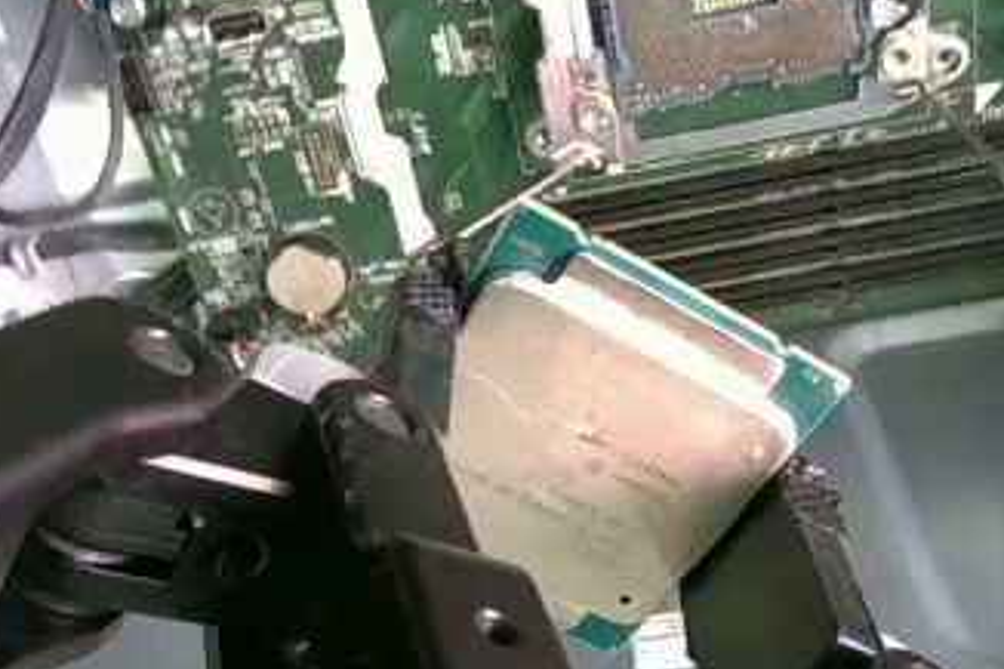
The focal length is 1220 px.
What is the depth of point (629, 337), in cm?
13.9
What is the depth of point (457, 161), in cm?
29.6
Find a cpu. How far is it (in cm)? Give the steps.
Pixel: (611, 451)
Opposite edges: (468, 289), (730, 523)
Span in the image = √((730 - 468)² + (523 - 289)²) = 351 px
Actual span ≈ 4.4 cm
Distance from the camera = focal length · actual span / span in the image = 1220 · 4.4 / 351 = 15.3 cm
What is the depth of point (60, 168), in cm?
31.3
